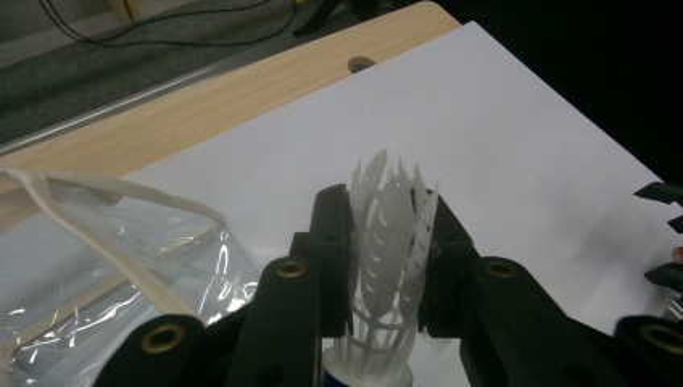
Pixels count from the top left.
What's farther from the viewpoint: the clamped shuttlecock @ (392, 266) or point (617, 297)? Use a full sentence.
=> Out of the clamped shuttlecock @ (392, 266) and point (617, 297), the one further from the camera is point (617, 297).
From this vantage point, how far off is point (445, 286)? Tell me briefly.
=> The z-distance from the camera to point (445, 286) is 0.080 meters.
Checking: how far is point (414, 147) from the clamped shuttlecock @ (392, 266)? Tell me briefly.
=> Straight-line distance, point (414, 147) to the clamped shuttlecock @ (392, 266): 0.405 meters.
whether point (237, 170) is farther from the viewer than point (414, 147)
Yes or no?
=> no
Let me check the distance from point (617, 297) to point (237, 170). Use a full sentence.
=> Point (237, 170) lies at a distance from point (617, 297) of about 0.488 meters.
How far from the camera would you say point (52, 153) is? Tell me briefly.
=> Point (52, 153) sits 0.395 meters from the camera.
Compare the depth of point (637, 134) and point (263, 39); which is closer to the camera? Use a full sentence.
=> When point (637, 134) and point (263, 39) are compared by distance to the camera, the closer is point (637, 134).
